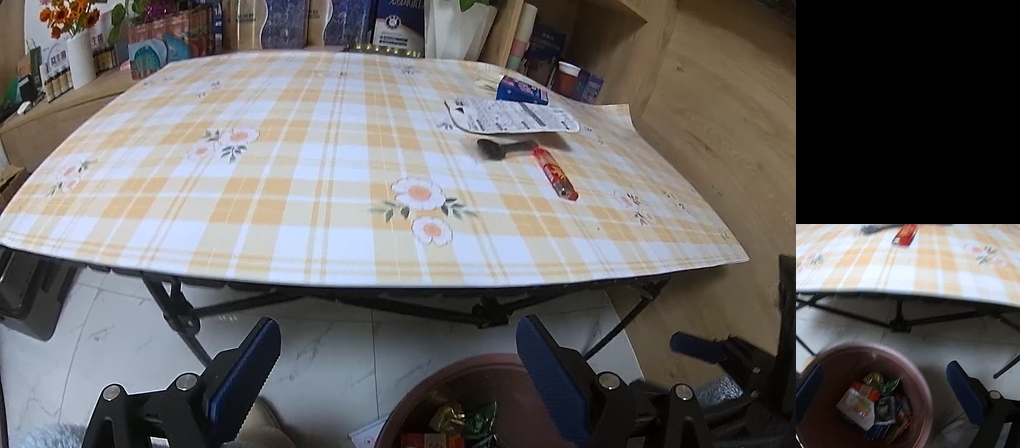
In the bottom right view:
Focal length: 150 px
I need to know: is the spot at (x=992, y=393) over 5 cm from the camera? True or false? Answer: true
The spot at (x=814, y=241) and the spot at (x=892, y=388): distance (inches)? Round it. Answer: 15 in
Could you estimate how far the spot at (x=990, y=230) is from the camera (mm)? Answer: 247 mm
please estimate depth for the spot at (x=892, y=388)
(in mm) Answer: 350 mm
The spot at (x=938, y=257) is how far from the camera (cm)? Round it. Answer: 17 cm
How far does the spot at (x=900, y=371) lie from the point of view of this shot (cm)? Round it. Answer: 30 cm
